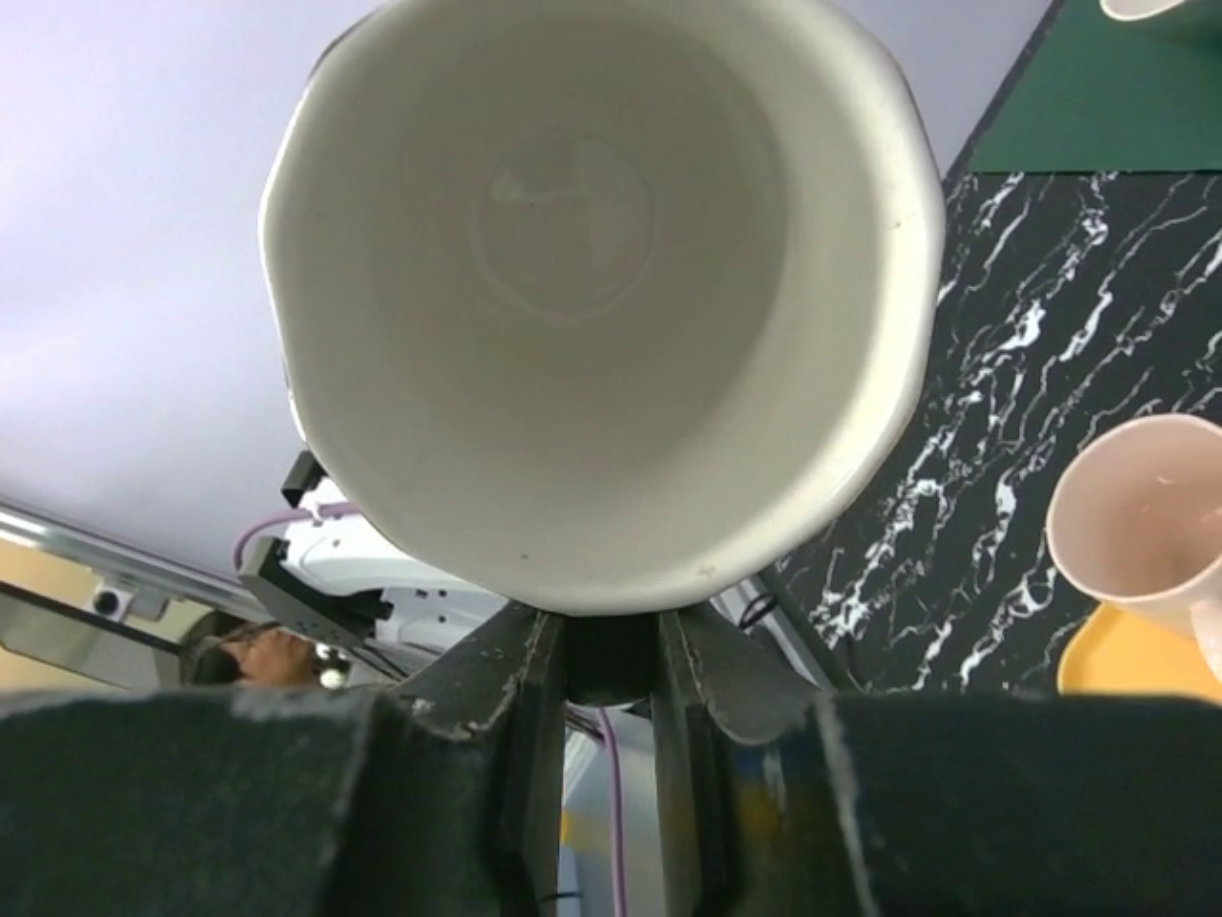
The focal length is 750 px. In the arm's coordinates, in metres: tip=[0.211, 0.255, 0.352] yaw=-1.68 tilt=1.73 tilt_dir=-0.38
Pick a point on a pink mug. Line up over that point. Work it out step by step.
Pink mug: at (1146, 516)
Where the gripper would land: right of the image
Gap right in the image: about 0.033 m, ignoring height (the point only appears left of the landing spot because of the viewpoint)
Gap up in the image: about 0.172 m
Image right, in the arm's axes = (cos(yaw), sin(yaw)) = (cos(-1.68), sin(-1.68)) = (-0.109, -0.994)
Image up, in the arm's axes = (-sin(yaw), cos(yaw)) = (0.994, -0.109)
Move = gap right * image right + gap up * image up = 0.033 * (-0.109, -0.994) + 0.172 * (0.994, -0.109) = (0.167, -0.052) m
Target = tip + move = (0.211, 0.255) + (0.167, -0.052) = (0.378, 0.203) m
Distance to move = sqrt(0.167^2 + (-0.052)^2) = 0.175 m
Already lined up (within 0.02 m)? 0.175 >= 0.02, so no
